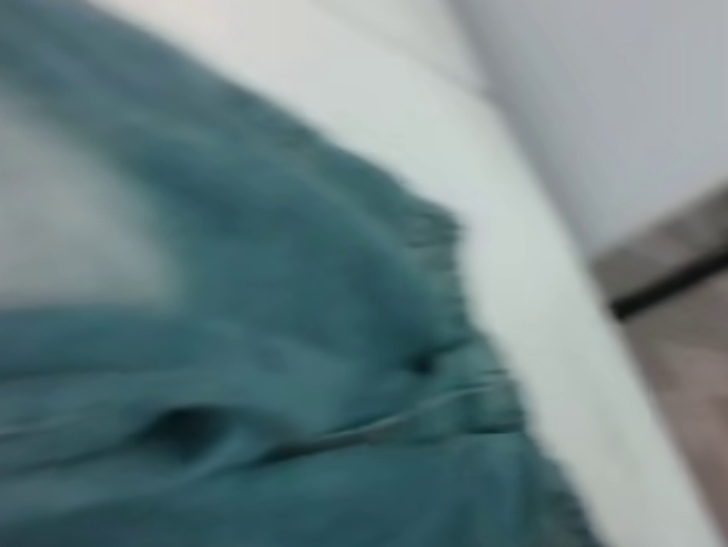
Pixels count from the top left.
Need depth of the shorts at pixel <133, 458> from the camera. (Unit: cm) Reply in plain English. Estimated at 31.5 cm.
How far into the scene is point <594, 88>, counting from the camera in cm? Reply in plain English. The depth is 96.9 cm.
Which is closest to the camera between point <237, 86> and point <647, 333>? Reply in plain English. Point <237, 86> is closer to the camera.
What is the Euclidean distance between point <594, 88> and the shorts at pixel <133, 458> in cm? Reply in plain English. Somewhere around 72.6 cm.
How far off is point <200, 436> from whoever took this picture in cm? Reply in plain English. Roughly 33.7 cm from the viewpoint.
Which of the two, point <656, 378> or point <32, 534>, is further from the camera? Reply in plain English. point <656, 378>
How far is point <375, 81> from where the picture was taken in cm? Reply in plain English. The depth is 73.5 cm.
